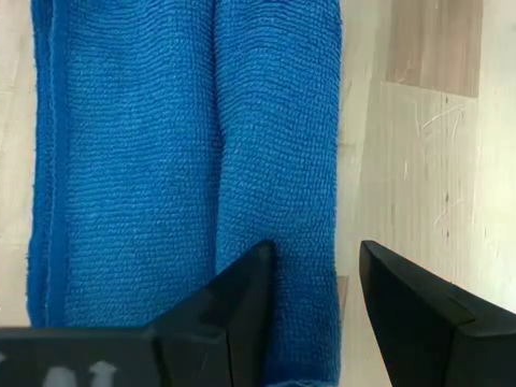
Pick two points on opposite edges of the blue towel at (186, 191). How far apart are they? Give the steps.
Physical size: about 9.0 cm
Endpoints: (34, 190), (336, 192)
Size in the image = sqrt((336 - 34)^2 + (192 - 190)^2) = 302 px
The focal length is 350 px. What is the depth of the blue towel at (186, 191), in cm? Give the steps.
Depth = focal length * physical size / size in the image = 350 * 9.0 / 302 = 10.4 cm
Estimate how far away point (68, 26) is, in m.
0.109
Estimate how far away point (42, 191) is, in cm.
10.3
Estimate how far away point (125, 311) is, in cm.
9.9
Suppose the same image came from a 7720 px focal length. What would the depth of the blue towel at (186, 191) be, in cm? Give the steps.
Depth = focal length * physical size / size in the image = 7720 * 9.0 / 302 = 230.1 cm
